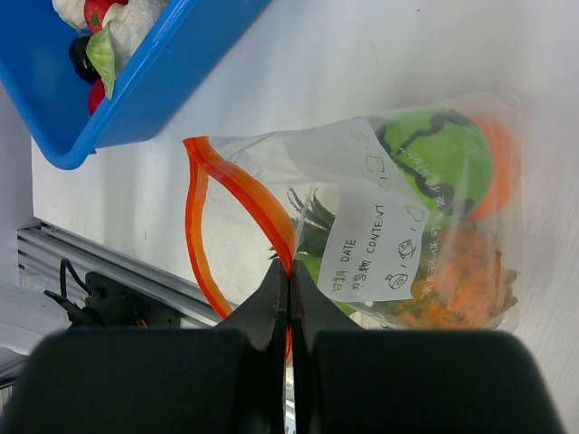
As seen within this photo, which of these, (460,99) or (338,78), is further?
(338,78)

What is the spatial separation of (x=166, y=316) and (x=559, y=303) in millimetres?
469

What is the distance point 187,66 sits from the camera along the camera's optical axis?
368mm

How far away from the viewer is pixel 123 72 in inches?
12.45

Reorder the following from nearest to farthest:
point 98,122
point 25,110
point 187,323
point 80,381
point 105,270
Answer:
point 80,381, point 98,122, point 25,110, point 187,323, point 105,270

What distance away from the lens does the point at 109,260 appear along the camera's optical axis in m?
0.568

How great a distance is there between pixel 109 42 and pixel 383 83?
0.259 m

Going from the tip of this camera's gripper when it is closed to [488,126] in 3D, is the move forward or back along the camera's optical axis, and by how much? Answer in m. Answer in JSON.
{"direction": "forward", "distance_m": 0.147}

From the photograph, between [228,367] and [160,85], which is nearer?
[228,367]

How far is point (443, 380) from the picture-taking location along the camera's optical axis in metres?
0.031

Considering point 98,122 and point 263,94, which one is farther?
point 263,94

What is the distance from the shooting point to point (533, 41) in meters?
0.285

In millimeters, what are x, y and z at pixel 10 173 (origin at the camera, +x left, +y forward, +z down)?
(508, 628, -86)

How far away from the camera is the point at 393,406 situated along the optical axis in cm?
3.0

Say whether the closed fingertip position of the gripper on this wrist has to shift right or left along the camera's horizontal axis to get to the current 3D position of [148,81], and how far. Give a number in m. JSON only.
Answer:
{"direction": "left", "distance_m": 0.138}

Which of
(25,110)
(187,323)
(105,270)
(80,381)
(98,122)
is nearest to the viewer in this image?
(80,381)

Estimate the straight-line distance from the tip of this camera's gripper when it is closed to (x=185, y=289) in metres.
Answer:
0.393

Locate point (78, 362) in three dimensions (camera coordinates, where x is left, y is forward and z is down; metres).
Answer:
(0.020, 0.032, 0.013)

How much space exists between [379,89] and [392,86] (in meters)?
0.012

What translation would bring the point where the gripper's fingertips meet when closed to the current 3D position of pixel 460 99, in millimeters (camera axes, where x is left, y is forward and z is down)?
(-150, 163, -128)

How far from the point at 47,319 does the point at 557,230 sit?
1.758 feet

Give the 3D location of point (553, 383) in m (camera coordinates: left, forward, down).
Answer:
(-0.237, 0.319, 0.149)

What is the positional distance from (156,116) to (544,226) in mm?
418

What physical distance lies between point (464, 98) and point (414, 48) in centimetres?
6.5

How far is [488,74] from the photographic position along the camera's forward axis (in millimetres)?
302

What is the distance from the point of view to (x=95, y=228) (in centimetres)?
56.8

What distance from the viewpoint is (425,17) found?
316 millimetres
